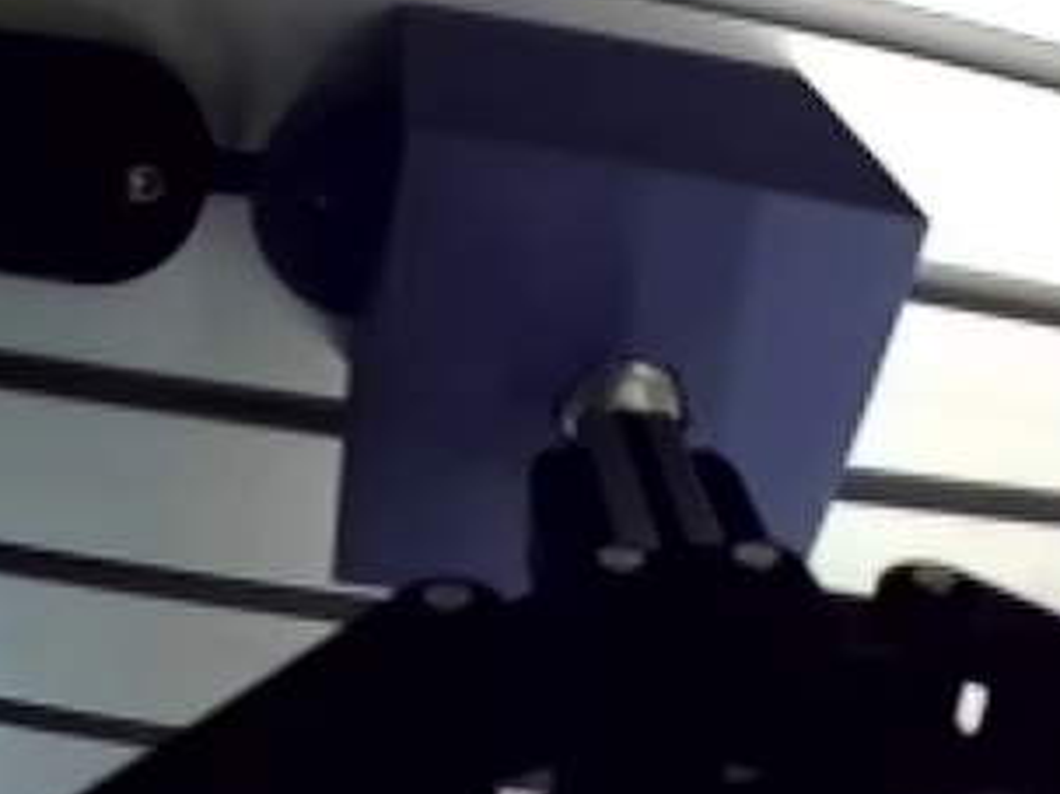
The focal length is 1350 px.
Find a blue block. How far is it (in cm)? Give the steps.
Location: (652, 215)
Opposite edges: (368, 294), (889, 320)
Size in pixels = √((889 - 368)² + (320 - 294)²) = 522 px
Real size ≈ 7.4 cm
Distance from the camera = focal length × real size / size in pixels = 1350 × 7.4 / 522 = 19.1 cm
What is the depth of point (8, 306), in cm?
26.4
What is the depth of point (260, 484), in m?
0.28
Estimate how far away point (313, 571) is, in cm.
29.4
